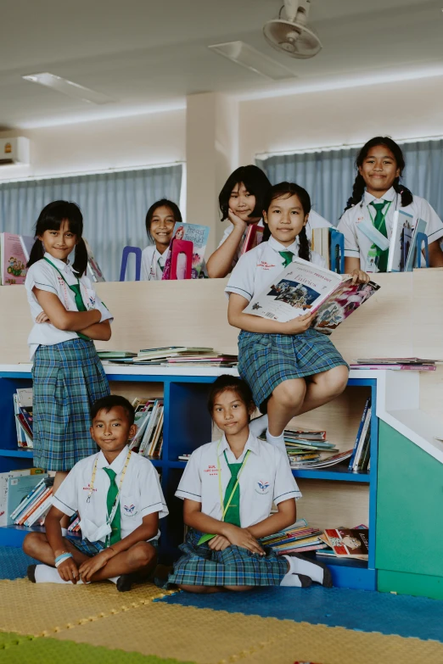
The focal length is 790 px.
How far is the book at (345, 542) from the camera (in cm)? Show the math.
Endpoints: (321, 538), (368, 538)
Physical size ≈ 14.4 cm
Size in the image = 368 - 321 = 47 px
Depth = focal length * physical size / size in the image = 790 * 14.4 / 47 = 242.0 cm
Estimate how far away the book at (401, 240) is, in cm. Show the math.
Endpoints: (404, 212), (396, 272)
Physical size ≈ 20.3 cm
Size in the image = sqrt((404 - 396)^2 + (272 - 212)^2) = 61 px
Depth = focal length * physical size / size in the image = 790 * 20.3 / 61 = 262.9 cm
